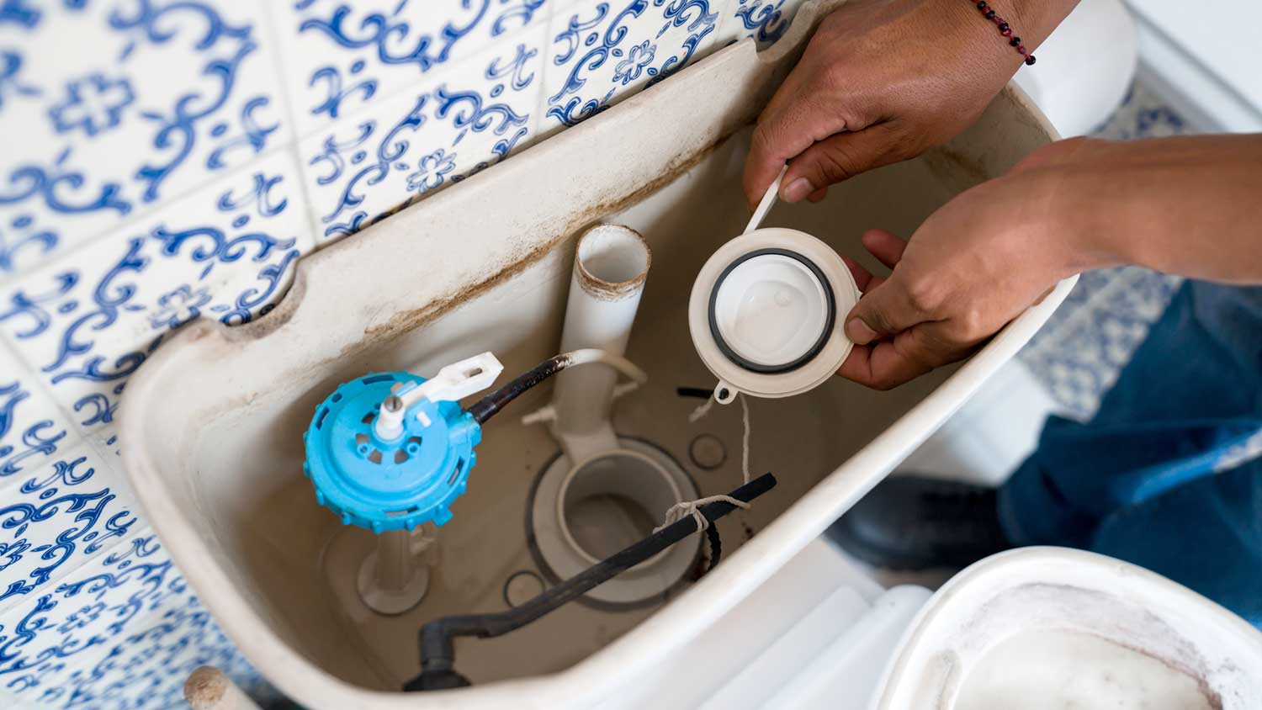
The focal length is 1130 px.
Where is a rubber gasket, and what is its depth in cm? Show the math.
Position in the image: (807, 353)
Edge pixels: (721, 352), (825, 277)
Apparent span = √((825 - 721)² + (352 - 277)²) = 128 px
Real span ≈ 6.7 cm
Depth = focal length · real span / apparent span = 1130 · 6.7 / 128 = 59.1 cm
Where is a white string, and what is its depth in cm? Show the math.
Position in the image: (699, 502)
Edge pixels: (658, 531), (744, 394)
Apparent span = √((744 - 658)² + (531 - 394)²) = 162 px
Real span ≈ 8.9 cm
Depth = focal length · real span / apparent span = 1130 · 8.9 / 162 = 62.1 cm
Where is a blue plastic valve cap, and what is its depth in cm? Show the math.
Position in the image: (391, 464)
Edge pixels: (305, 444), (471, 468)
Apparent span = √((471 - 305)² + (468 - 444)²) = 168 px
Real span ≈ 7.5 cm
Depth = focal length · real span / apparent span = 1130 · 7.5 / 168 = 50.4 cm
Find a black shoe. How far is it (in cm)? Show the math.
Position in the image: (921, 525)
Edge pixels: (828, 528), (999, 521)
Apparent span = √((999 - 828)² + (528 - 521)²) = 171 px
Real span ≈ 12.8 cm
Depth = focal length · real span / apparent span = 1130 · 12.8 / 171 = 84.6 cm
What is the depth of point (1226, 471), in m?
0.725
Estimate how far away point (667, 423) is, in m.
0.730
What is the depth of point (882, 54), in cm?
55.8
